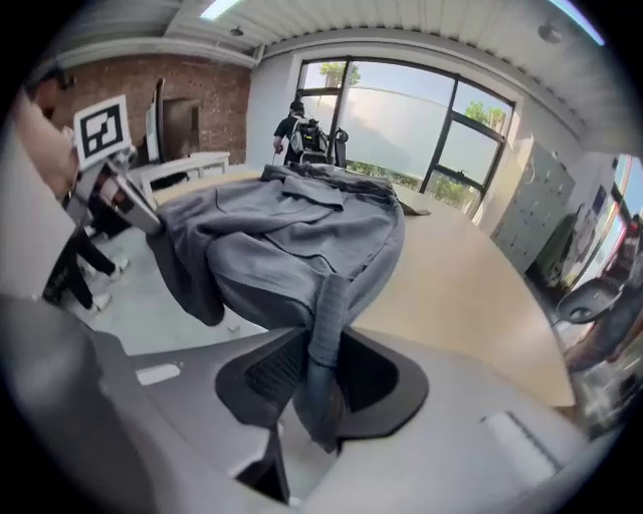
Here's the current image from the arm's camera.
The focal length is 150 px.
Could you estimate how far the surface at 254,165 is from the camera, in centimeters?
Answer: 291.3
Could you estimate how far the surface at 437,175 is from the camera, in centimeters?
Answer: 178.9
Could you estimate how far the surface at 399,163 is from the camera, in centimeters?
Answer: 199.8
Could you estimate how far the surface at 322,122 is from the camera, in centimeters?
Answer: 214.9
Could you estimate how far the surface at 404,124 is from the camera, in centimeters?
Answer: 165.6
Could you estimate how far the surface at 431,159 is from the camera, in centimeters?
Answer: 172.6
